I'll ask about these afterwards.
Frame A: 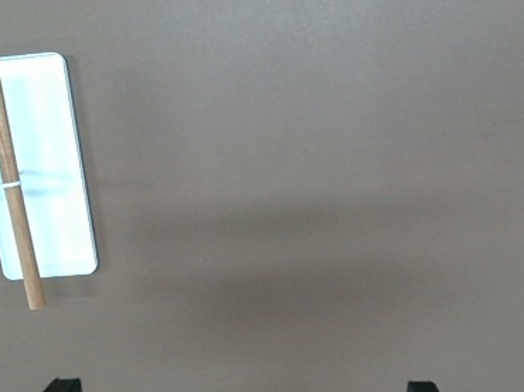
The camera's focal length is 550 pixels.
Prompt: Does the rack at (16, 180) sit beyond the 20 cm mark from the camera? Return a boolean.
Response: true

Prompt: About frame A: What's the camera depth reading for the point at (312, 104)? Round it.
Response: 57 cm

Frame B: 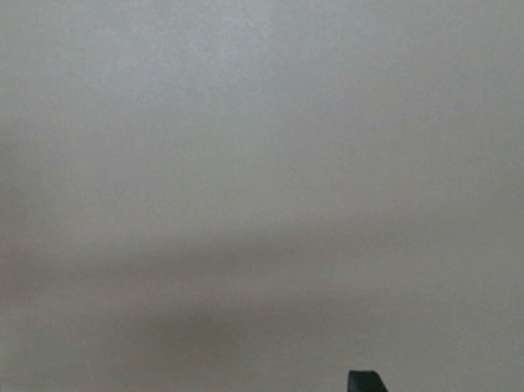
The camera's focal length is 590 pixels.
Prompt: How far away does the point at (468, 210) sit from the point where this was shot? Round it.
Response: 56 cm

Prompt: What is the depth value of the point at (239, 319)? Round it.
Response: 56 cm

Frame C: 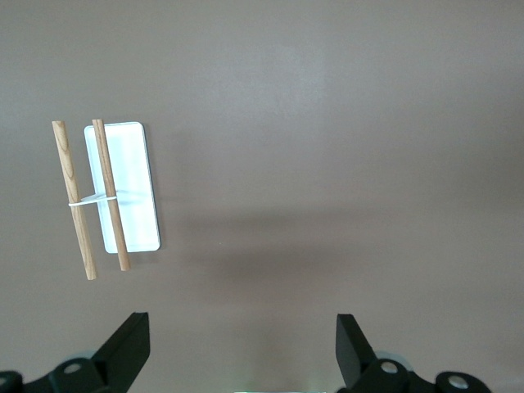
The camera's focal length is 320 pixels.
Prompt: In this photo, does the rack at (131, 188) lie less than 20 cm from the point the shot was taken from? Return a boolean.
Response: false

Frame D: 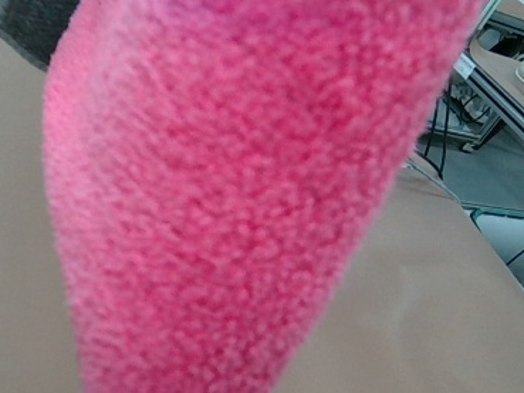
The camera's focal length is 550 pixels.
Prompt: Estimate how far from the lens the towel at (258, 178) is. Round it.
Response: 8 cm

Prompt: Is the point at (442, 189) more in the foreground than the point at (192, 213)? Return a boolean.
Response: false

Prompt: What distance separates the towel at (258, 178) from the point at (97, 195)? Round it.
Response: 3 cm

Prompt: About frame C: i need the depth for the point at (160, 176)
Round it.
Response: 58 cm

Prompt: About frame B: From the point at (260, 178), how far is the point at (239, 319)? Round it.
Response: 14 cm

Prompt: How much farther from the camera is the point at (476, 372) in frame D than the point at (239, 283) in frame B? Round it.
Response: 11 cm

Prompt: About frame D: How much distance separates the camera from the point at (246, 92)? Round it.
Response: 8 cm

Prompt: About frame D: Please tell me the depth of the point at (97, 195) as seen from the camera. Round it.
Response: 9 cm

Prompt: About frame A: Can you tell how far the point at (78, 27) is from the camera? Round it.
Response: 56 cm

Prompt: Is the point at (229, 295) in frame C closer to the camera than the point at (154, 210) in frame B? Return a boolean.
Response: false

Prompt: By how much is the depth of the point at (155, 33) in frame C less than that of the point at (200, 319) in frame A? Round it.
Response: 9 cm

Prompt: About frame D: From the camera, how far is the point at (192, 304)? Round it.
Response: 9 cm

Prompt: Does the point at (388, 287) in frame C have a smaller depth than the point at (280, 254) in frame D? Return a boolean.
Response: false

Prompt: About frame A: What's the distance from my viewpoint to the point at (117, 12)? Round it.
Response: 56 cm

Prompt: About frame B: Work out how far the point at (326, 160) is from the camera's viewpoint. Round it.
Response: 55 cm

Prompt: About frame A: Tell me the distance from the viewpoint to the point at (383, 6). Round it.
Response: 54 cm

